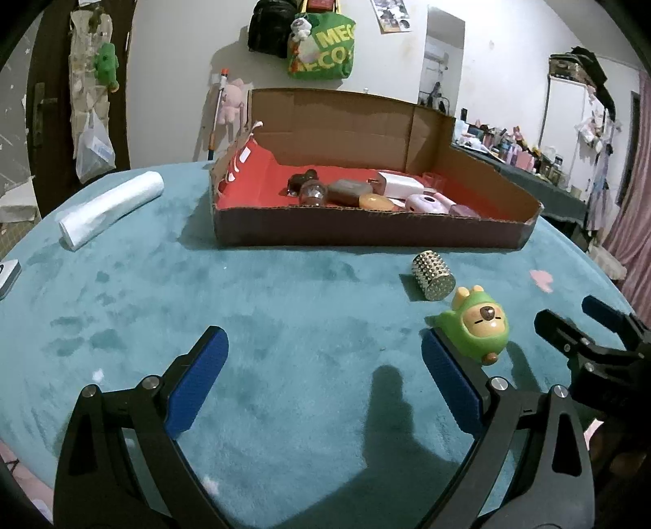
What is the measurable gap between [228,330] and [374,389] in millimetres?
86

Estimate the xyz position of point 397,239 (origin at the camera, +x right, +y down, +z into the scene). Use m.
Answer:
(0.066, -0.018, 0.218)

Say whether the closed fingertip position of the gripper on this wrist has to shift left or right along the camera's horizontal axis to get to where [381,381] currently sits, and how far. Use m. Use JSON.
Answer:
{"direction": "right", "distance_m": 0.030}

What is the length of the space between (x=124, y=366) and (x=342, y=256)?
17.6 cm

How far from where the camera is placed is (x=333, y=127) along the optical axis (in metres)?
0.385

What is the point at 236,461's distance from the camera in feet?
0.245

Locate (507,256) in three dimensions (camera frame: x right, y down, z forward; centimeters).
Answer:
(22.1, -0.4, 24.1)

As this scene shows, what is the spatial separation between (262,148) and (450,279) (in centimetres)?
34.7

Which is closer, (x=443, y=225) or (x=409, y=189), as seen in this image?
(x=443, y=225)

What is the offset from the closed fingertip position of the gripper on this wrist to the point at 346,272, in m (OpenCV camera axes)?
(0.018, -0.025, 0.057)

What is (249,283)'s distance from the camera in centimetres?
16.8

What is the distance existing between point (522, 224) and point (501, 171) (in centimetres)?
86.5

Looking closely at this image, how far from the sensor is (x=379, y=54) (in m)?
1.029

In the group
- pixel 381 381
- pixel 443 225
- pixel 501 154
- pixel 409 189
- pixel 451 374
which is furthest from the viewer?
pixel 501 154

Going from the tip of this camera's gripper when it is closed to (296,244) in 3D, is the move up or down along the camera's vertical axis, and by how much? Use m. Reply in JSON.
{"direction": "up", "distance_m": 0.048}

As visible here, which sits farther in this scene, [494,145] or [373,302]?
[494,145]

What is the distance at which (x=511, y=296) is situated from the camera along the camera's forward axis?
0.181 metres

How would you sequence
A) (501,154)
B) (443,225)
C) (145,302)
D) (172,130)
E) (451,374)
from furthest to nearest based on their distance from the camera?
(501,154) > (172,130) > (443,225) > (145,302) > (451,374)

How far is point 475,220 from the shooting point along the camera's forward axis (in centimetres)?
20.4

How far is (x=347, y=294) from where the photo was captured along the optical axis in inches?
6.64

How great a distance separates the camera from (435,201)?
0.874ft

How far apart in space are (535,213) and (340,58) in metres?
1.167

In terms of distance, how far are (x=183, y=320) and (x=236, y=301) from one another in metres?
0.037

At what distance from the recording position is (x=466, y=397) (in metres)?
0.065

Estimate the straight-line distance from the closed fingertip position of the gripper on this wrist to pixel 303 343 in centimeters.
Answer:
1.6

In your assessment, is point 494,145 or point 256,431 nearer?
point 256,431

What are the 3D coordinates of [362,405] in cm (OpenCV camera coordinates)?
(1.9, 7.0, 10.5)
